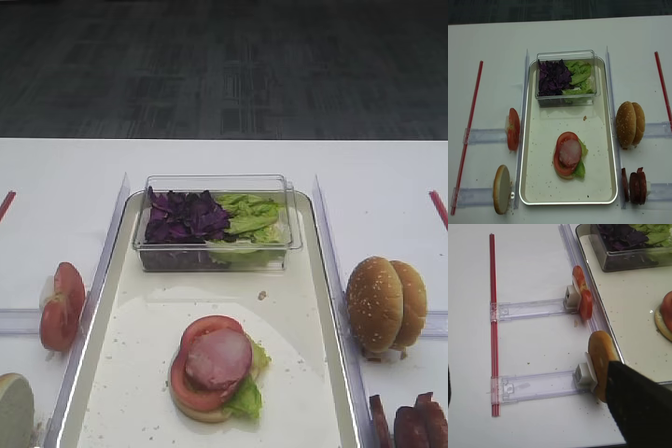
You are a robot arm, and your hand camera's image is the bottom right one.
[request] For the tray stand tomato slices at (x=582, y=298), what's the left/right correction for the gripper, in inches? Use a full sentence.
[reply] The off-center distance of the tray stand tomato slices at (x=582, y=298) from the gripper centerline is 3.5 inches right.
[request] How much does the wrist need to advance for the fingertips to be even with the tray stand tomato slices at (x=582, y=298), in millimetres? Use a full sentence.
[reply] Depth-wise, along the approach, the tray stand tomato slices at (x=582, y=298) lies in front of the fingers by 241 millimetres.
